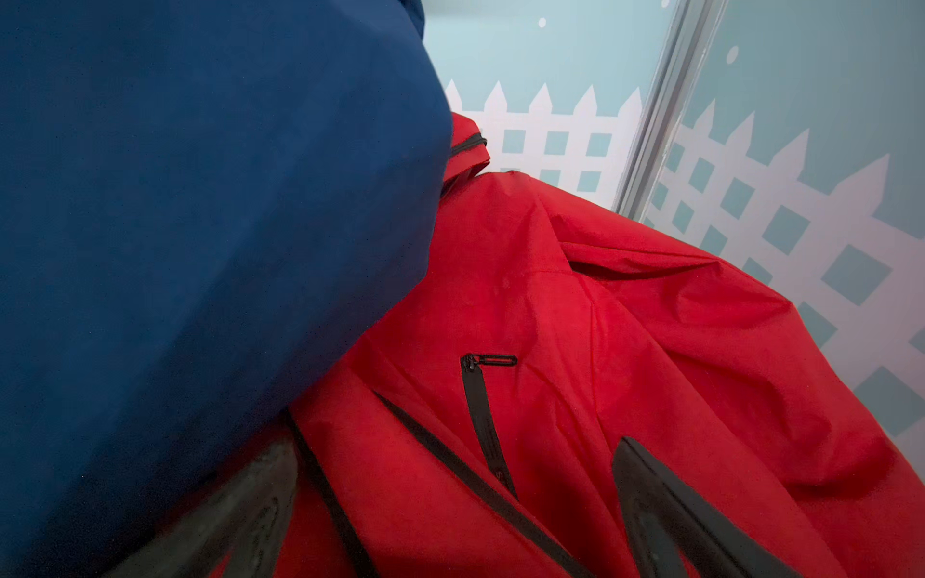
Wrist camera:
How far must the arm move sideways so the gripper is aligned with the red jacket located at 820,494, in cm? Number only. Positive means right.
20.2
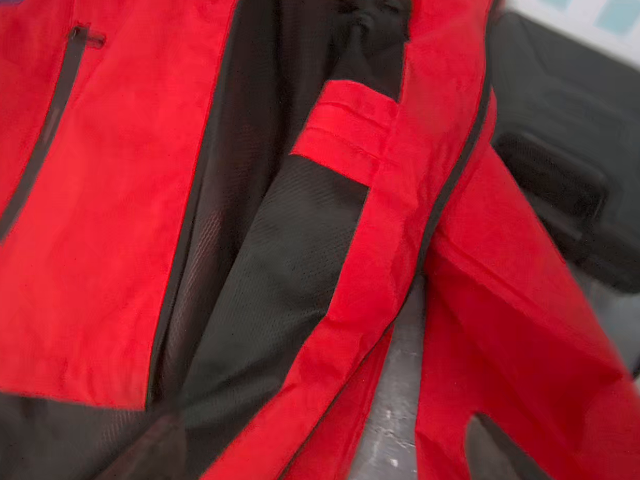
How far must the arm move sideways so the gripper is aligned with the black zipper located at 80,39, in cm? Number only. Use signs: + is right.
-21.2
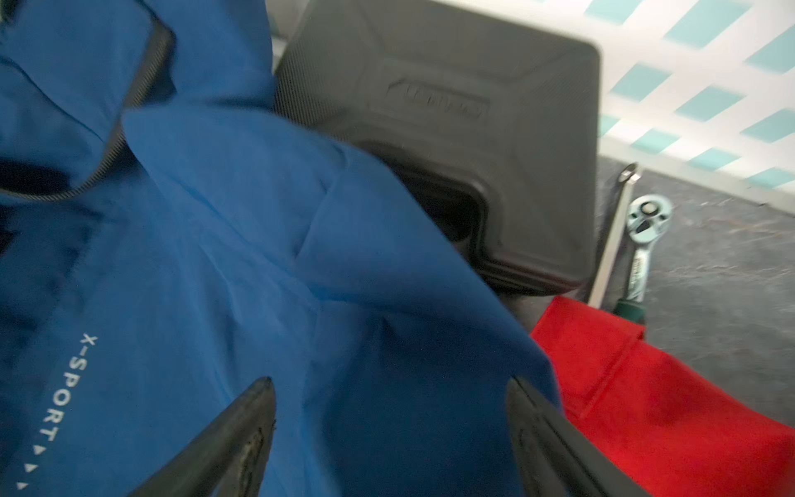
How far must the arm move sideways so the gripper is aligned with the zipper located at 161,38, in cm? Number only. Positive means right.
-12.2
